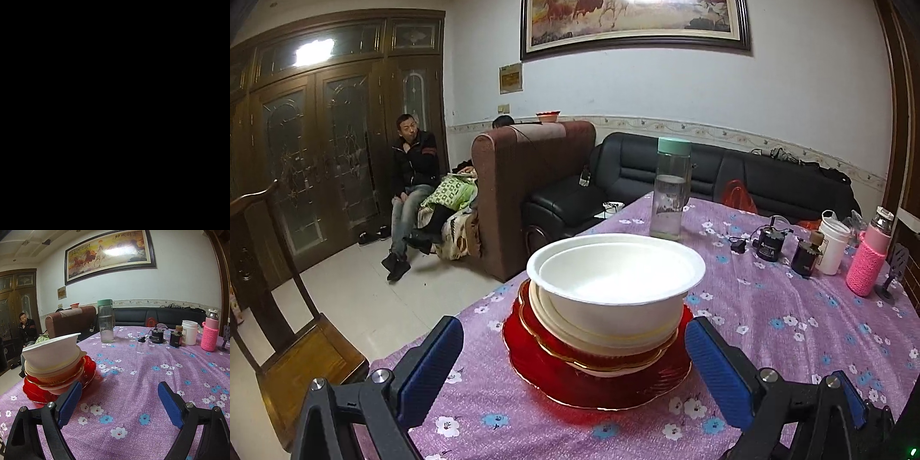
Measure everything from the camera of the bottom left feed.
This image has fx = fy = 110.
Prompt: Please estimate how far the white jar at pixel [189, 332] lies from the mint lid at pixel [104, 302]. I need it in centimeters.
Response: 41.3 centimeters

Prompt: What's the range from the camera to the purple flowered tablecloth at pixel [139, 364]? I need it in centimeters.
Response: 33.0 centimeters

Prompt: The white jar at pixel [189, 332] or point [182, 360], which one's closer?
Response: point [182, 360]

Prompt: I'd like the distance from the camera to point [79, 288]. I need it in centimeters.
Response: 200.7 centimeters

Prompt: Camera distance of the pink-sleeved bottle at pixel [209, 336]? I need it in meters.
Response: 0.333 meters

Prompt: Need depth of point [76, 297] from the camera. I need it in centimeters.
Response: 210.5 centimeters

